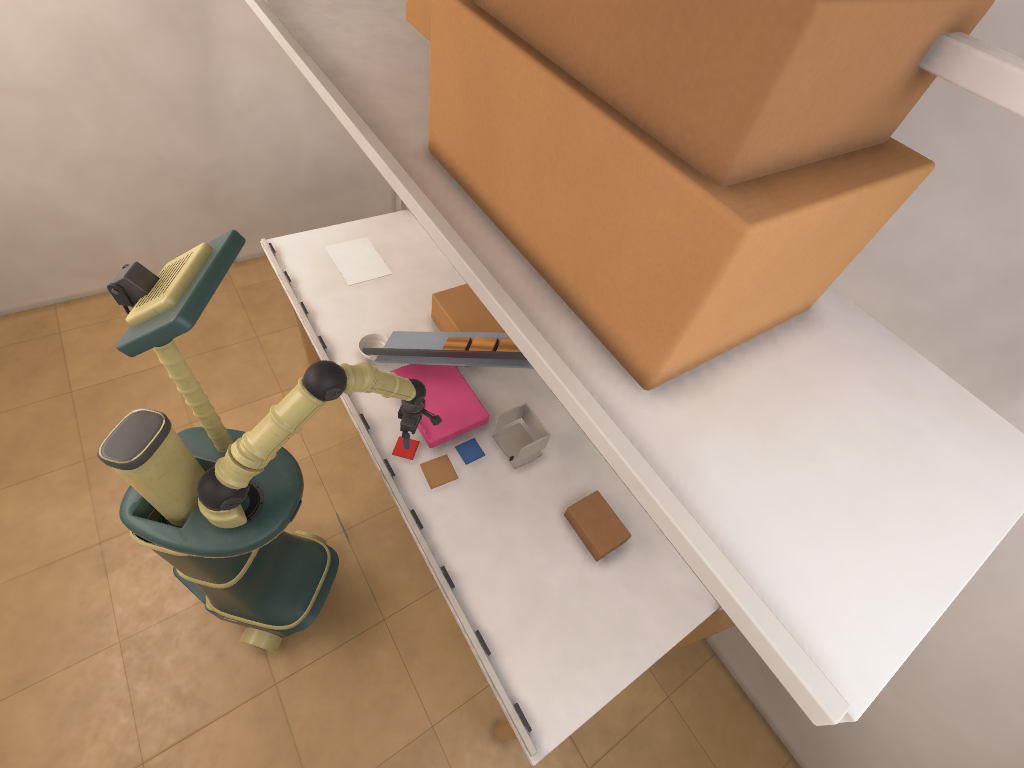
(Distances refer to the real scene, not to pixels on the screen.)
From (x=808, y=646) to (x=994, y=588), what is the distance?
1.168m

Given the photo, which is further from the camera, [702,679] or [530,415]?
[702,679]

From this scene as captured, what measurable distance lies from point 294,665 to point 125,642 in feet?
2.158

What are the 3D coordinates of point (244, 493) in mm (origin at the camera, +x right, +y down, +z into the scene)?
(-675, 276, 1228)

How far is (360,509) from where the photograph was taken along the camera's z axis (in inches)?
93.72

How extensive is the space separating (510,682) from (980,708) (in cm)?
127.5

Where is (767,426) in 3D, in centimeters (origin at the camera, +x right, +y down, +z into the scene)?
(33.1, 5.5, 63.0)

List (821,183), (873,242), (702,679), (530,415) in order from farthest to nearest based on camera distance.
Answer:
1. (702,679)
2. (530,415)
3. (873,242)
4. (821,183)

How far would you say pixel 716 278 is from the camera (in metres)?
0.485

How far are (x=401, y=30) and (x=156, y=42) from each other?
1825 mm

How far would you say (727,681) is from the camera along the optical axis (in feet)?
7.150

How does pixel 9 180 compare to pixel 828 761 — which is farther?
pixel 9 180

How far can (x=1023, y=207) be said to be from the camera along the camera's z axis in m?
0.841

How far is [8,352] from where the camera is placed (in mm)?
2583

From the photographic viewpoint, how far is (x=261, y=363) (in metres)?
2.794

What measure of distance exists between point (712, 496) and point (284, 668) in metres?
2.064

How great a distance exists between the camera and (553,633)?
139.6 centimetres

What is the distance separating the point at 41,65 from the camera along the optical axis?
2.091 m

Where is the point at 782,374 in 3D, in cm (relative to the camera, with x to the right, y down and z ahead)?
(38.5, -1.4, 69.3)

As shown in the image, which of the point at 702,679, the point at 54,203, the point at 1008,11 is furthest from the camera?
the point at 54,203

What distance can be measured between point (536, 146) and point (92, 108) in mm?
2765

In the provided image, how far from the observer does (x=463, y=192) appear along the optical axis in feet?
2.750
